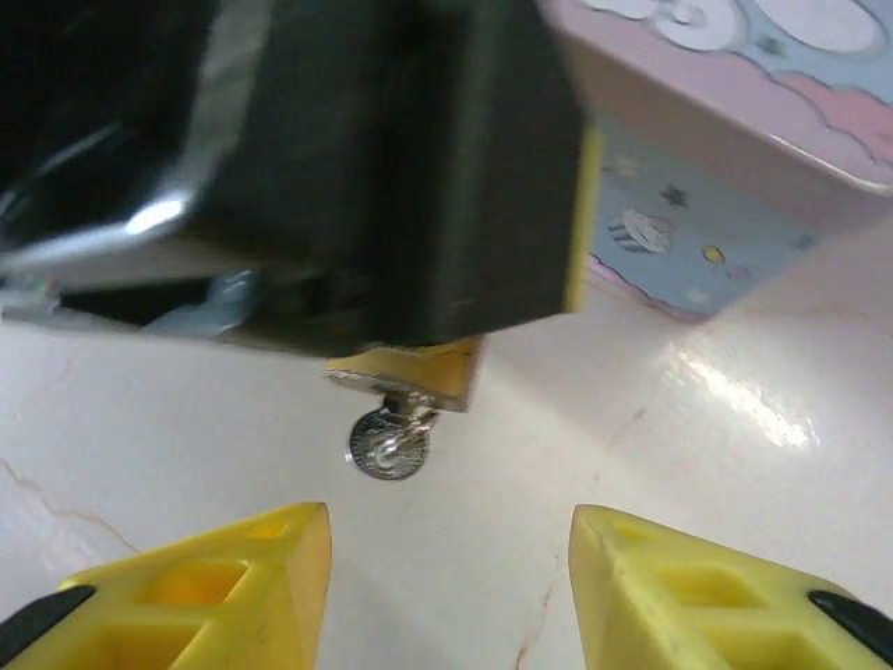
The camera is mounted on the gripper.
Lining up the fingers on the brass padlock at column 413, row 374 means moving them 0.3 inches to the left and 0.8 inches up.
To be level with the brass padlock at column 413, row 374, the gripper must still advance 0.8 inches.
